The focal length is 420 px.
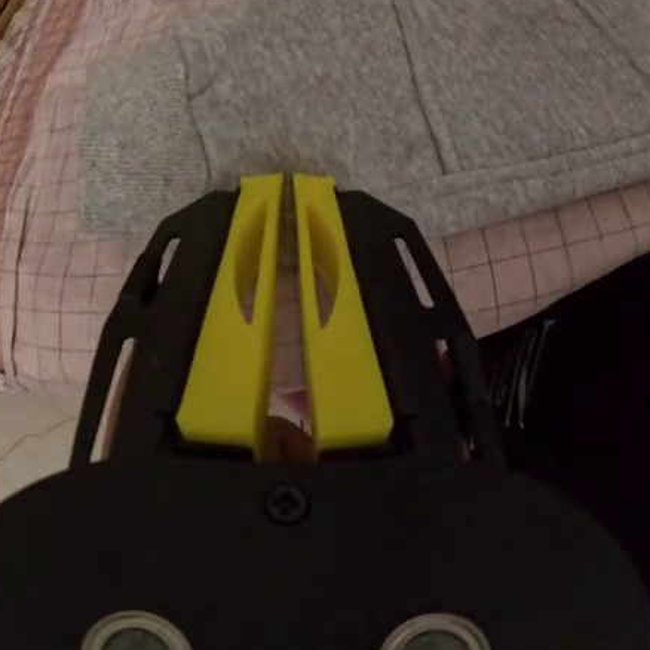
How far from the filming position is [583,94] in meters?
0.230

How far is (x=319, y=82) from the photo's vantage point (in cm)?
26.0

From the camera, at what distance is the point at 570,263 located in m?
0.233

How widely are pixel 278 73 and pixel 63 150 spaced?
215 mm

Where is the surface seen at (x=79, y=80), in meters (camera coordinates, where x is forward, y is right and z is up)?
(0.325, -0.254, 0.231)

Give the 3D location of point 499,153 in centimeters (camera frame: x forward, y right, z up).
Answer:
(23.5, 11.2, 10.1)

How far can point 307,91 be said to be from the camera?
10.22 inches

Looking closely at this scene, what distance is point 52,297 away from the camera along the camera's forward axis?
29.2 centimetres

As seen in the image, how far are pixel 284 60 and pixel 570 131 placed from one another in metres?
0.215

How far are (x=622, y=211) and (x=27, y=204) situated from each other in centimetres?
47.1

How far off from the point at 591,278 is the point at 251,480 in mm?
251

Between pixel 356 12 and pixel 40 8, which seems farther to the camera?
pixel 40 8

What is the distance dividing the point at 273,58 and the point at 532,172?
0.205m

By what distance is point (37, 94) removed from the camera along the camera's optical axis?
0.335 meters

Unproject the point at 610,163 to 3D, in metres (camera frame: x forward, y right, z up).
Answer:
(0.221, 0.187, 0.088)

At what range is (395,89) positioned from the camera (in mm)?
252

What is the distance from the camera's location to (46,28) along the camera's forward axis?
0.363 metres

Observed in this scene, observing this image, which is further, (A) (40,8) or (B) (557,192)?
(A) (40,8)

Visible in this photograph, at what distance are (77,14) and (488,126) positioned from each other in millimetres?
502

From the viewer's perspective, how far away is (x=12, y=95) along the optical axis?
1.145 ft
